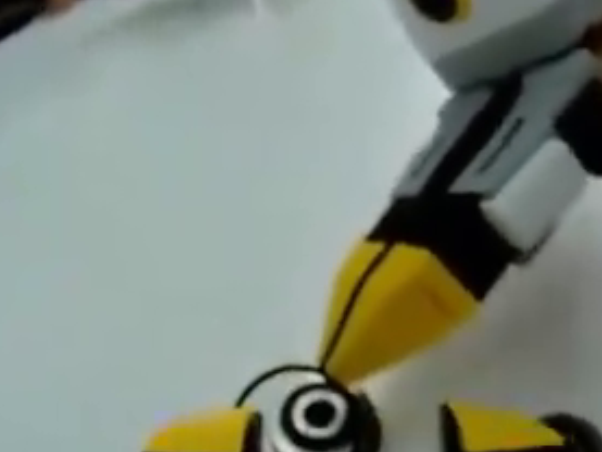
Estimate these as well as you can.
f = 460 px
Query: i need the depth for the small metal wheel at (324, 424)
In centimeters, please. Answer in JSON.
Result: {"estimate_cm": 16.1}
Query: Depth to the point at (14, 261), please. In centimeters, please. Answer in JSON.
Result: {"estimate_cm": 28.4}
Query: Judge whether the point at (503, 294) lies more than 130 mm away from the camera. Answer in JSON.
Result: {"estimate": true}
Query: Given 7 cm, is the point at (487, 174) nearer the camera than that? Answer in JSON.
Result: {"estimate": false}
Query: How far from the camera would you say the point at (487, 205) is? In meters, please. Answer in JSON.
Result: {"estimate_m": 0.122}
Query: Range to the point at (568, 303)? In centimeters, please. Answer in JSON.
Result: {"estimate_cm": 20.2}
